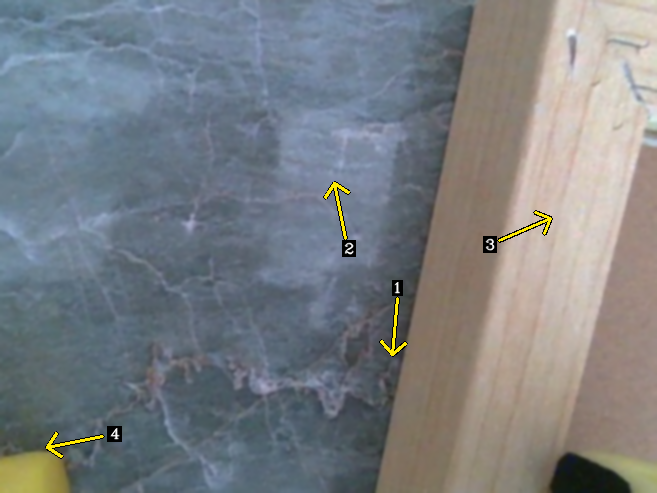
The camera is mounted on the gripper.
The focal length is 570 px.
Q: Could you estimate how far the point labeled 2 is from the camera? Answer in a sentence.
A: The photo places the point labeled 2 at a depth of 10 centimetres.
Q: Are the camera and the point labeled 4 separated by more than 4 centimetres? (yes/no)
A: yes
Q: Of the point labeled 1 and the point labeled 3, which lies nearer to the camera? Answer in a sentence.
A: Of the point labeled 1 and the point labeled 3, the camera is closer to the point labeled 3.
